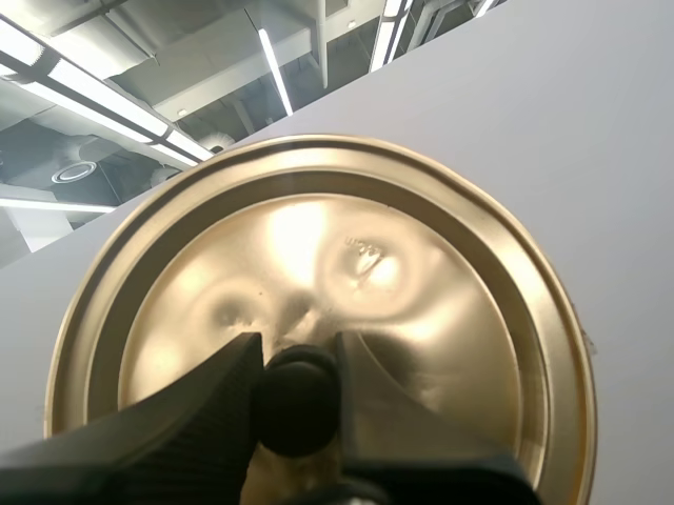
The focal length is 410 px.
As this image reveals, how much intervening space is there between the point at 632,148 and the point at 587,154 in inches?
1.46

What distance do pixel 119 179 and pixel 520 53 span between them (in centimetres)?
175.7

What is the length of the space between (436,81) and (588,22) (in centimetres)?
15.1

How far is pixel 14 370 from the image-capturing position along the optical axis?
0.971ft

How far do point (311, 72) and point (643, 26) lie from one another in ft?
6.08

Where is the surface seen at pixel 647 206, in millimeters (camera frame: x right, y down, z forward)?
(241, -36, 323)

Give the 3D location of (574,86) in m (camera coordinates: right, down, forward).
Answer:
(0.199, -0.142, 0.350)

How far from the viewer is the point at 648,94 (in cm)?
34.4

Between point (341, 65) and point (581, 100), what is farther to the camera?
point (341, 65)

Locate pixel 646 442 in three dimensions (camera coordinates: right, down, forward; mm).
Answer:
(206, 131, 277)

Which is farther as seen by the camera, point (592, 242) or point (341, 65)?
point (341, 65)

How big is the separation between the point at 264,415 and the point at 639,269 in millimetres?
319

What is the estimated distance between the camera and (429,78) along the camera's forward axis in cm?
35.6

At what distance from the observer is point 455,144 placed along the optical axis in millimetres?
341

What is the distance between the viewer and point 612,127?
13.37 inches

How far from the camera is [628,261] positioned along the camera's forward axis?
314mm

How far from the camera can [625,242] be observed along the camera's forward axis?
0.32 meters

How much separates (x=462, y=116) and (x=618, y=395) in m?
0.24

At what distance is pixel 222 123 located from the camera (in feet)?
6.66

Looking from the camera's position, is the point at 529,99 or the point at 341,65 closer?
the point at 529,99

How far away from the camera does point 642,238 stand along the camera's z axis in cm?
31.7
